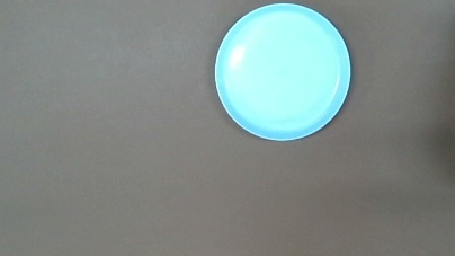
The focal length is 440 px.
- What depth does the camera see the blue plate at? Measure in mm.
- 606 mm
- how wide the blue plate is? Measure in mm.
- 184 mm
